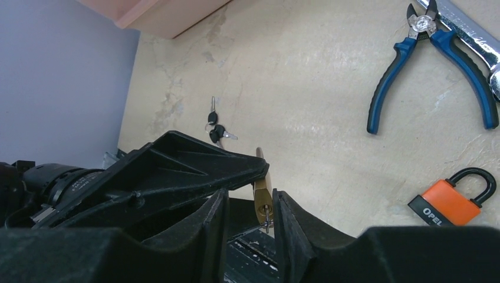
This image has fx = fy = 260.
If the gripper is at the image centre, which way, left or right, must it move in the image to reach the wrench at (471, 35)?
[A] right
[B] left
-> A
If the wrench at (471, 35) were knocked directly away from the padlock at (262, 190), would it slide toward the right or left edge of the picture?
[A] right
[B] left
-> A
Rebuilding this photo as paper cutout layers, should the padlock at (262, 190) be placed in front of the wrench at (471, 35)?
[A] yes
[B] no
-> A
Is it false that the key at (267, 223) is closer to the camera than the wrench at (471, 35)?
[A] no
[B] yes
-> A
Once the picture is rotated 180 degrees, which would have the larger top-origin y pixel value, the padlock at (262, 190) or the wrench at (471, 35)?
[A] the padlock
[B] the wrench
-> B
